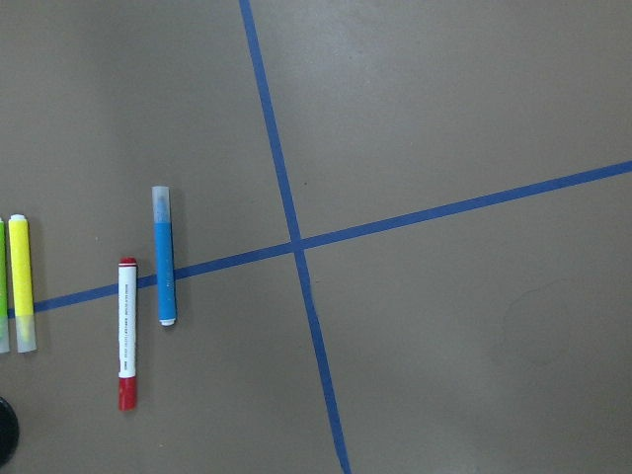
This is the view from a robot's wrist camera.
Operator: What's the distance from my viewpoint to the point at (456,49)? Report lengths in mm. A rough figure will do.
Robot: 436
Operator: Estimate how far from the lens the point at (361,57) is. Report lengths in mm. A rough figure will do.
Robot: 439
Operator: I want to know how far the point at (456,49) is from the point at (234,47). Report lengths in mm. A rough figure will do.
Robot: 214
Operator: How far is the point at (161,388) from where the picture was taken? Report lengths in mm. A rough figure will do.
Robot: 437
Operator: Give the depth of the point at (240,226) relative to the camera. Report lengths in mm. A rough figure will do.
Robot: 439
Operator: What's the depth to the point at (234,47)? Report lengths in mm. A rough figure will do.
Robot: 445
